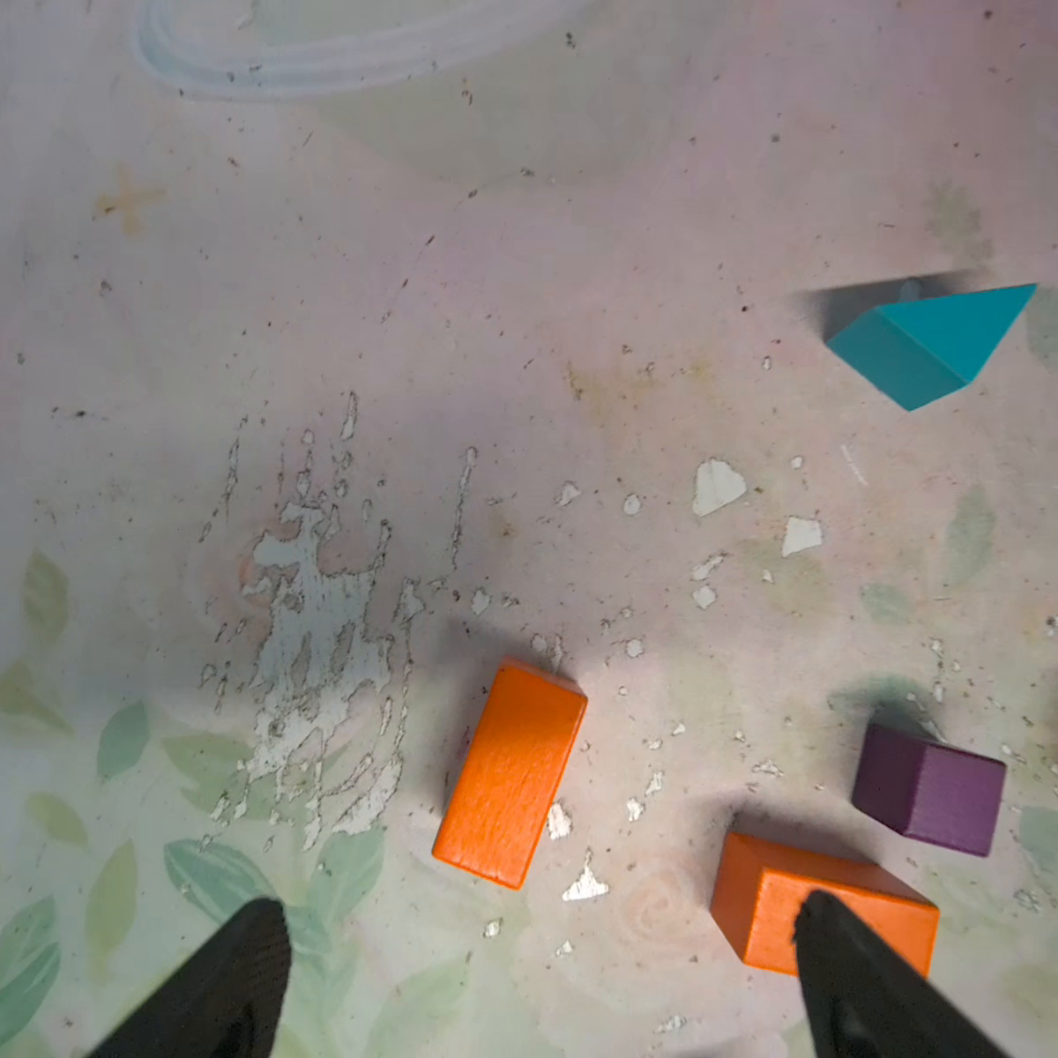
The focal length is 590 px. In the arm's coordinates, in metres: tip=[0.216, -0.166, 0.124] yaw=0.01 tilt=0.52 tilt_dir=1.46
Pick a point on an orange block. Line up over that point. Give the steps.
Orange block: pixel (536, 707)
Where the gripper would land: (525, 742)
Gap right in the picture ≈ 0.003 m
Gap up in the picture ≈ 0.010 m
Picture right, in the arm's axes = (cos(yaw), sin(yaw)) = (cos(0.01), sin(0.01)) = (1.000, 0.010)
Picture up, in the arm's axes = (-sin(yaw), cos(yaw)) = (-0.010, 1.000)
Move = gap right × picture right + gap up × picture up = 0.003 × (1.000, 0.010) + 0.010 × (-0.010, 1.000) = (0.003, 0.010) m
Goal = tip + move = (0.216, -0.166) + (0.003, 0.010) = (0.219, -0.156) m
Distance to move = √(0.003² + 0.010²) = 0.010 m
Lined up before the move (within 0.02 m)? 0.010 < 0.02, so yes
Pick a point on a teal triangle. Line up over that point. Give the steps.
Teal triangle: pixel (959, 324)
Where the gripper would land: (525, 742)
Gap right in the picture ≈ 0.138 m
Gap up in the picture ≈ 0.122 m
Picture right, in the arm's axes = (cos(yaw), sin(yaw)) = (cos(0.01), sin(0.01)) = (1.000, 0.010)
Picture up, in the arm's axes = (-sin(yaw), cos(yaw)) = (-0.010, 1.000)
Move = gap right × picture right + gap up × picture up = 0.138 × (1.000, 0.010) + 0.122 × (-0.010, 1.000) = (0.137, 0.123) m
Goal = tip + move = (0.216, -0.166) + (0.137, 0.123) = (0.353, -0.043) m
Distance to move = √(0.137² + 0.123²) = 0.184 m
Lined up before the move (within 0.02 m)? 0.184 ≥ 0.02, so no
